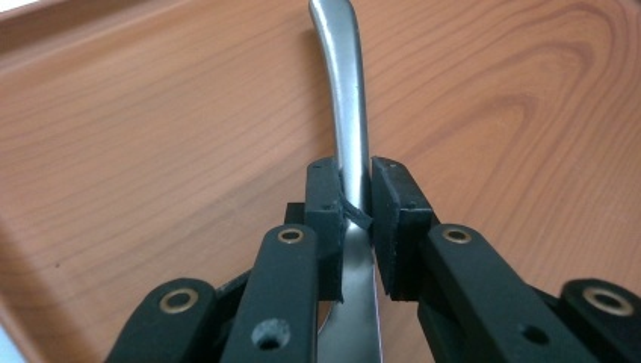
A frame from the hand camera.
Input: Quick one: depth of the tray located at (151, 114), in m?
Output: About 0.120 meters.
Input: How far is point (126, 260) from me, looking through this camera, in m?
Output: 0.101 meters from the camera.
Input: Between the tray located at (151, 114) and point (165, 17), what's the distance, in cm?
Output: They're about 4.7 centimeters apart.
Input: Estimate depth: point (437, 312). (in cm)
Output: Its depth is about 7.2 centimeters.
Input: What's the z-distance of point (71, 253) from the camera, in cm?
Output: I'd say 9.7 centimeters.
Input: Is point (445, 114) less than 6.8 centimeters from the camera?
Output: no
